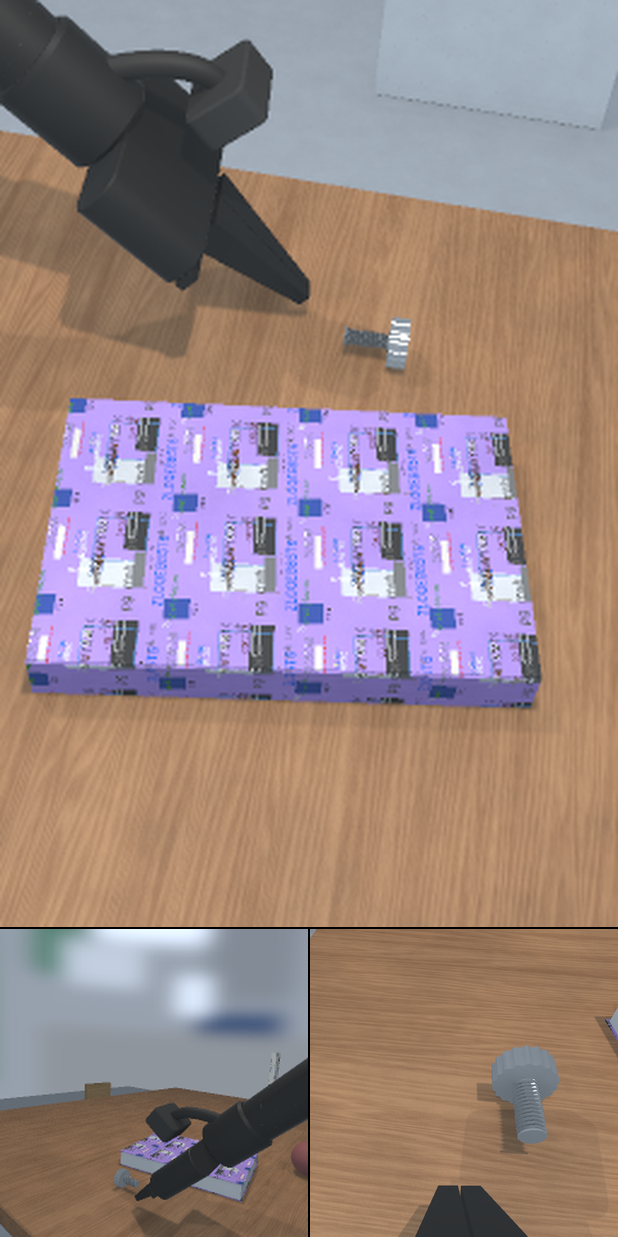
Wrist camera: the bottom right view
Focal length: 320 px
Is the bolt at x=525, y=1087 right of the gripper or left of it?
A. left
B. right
B.
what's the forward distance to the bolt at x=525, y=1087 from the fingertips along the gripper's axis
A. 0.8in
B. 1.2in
B.
